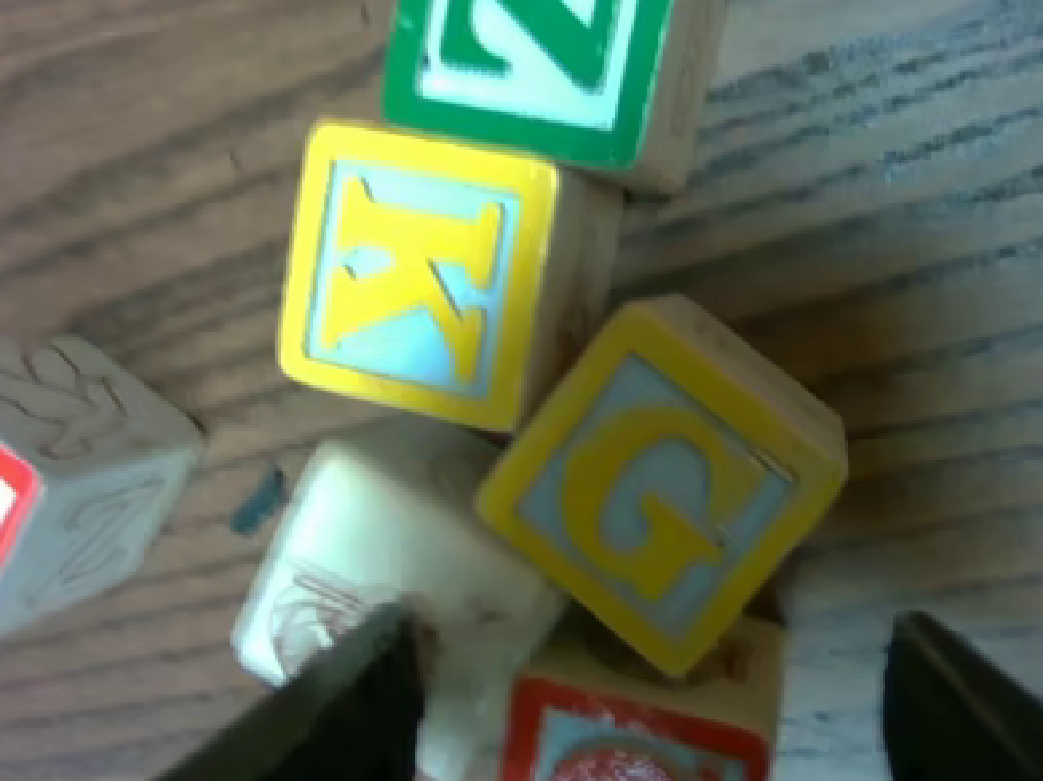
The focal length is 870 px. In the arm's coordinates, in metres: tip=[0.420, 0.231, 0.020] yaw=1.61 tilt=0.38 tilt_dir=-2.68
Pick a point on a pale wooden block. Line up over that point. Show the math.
Pale wooden block: pixel (6, 461)
Going straight down, the gripper lands at: (647, 657)
Gap right in the image ≈ -0.082 m
Gap up in the image ≈ 0.018 m
Image right, in the arm's axes = (cos(yaw), sin(yaw)) = (cos(1.61), sin(1.61)) = (-0.039, 0.999)
Image up, in the arm's axes = (-sin(yaw), cos(yaw)) = (-0.999, -0.039)
Move = gap right × image right + gap up × image up = -0.082 × (-0.039, 0.999) + 0.018 × (-0.999, -0.039) = (-0.015, -0.083) m
New position = tip + move = (0.420, 0.231) + (-0.015, -0.083) = (0.405, 0.148) m
Distance to move = √((-0.015)² + (-0.083)²) = 0.084 m
Lined up already (within 0.02 m)? 0.084 ≥ 0.02, so no
